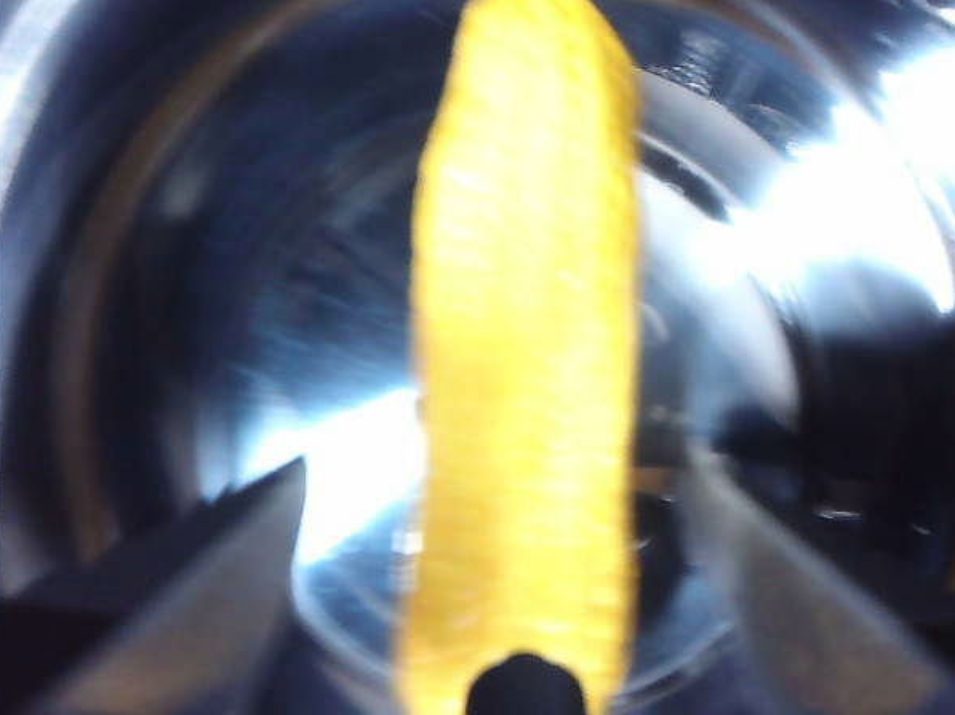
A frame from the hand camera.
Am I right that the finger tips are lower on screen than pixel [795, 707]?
no
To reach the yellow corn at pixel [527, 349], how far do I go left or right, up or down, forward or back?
right: 2 millimeters / up: 23 millimeters / forward: 2 millimeters
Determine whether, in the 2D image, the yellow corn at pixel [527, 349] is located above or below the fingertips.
above
